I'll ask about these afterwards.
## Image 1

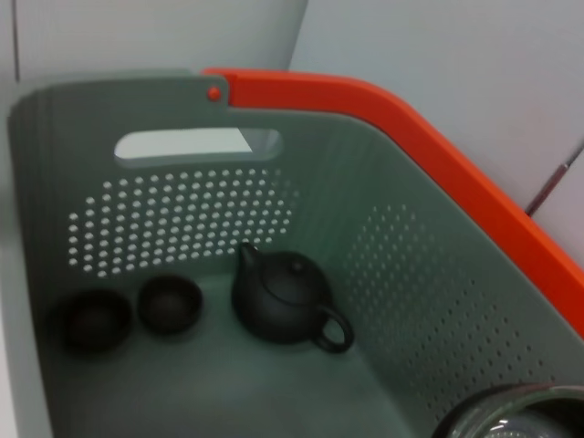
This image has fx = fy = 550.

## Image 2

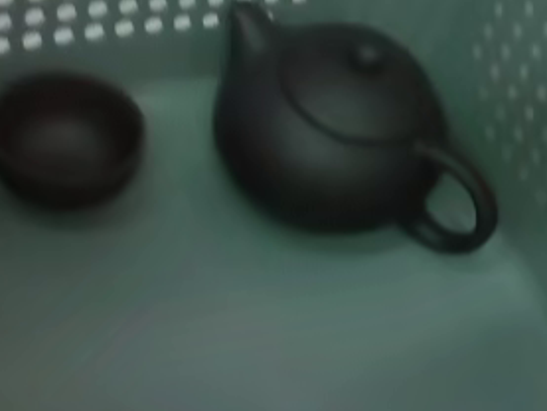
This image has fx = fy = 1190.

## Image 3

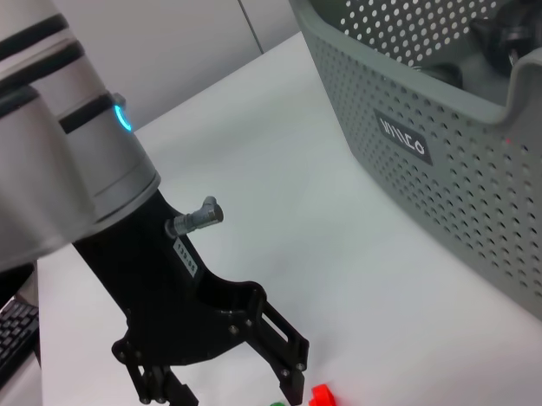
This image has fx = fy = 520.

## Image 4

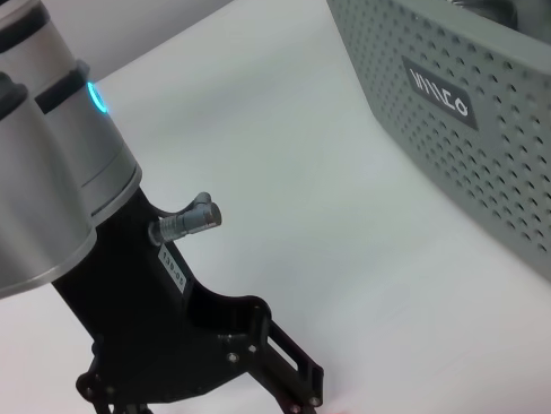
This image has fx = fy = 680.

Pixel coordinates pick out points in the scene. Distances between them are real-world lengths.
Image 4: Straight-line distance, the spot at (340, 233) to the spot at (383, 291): 6 centimetres.
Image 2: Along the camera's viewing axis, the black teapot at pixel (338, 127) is 37 centimetres out.
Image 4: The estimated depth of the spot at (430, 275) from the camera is 37 centimetres.
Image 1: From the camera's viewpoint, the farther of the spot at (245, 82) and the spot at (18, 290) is the spot at (245, 82).
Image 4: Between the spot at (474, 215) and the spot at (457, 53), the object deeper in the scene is the spot at (474, 215).
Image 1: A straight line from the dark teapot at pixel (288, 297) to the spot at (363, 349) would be 9 centimetres long.
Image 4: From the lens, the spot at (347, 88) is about 52 centimetres away.
